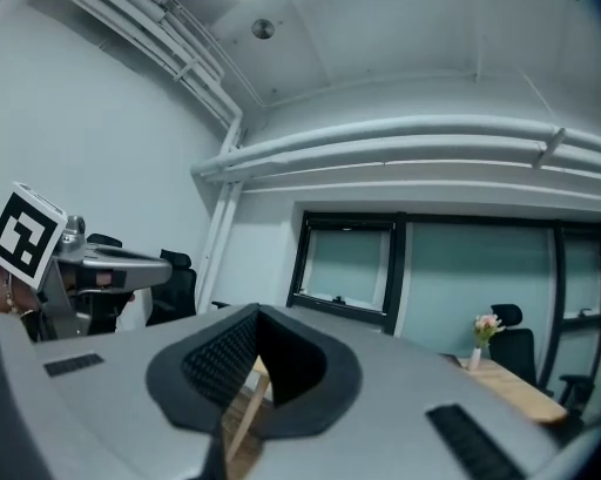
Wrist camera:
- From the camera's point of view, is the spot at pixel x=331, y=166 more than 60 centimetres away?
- yes
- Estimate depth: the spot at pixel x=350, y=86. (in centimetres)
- about 155.8 centimetres
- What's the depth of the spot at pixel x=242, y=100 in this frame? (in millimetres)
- about 1853 millimetres
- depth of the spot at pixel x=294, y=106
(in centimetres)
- about 179.7 centimetres
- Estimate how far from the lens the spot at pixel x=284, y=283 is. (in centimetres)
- about 161.3 centimetres
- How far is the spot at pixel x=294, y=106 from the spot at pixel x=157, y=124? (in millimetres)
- about 1565 millimetres
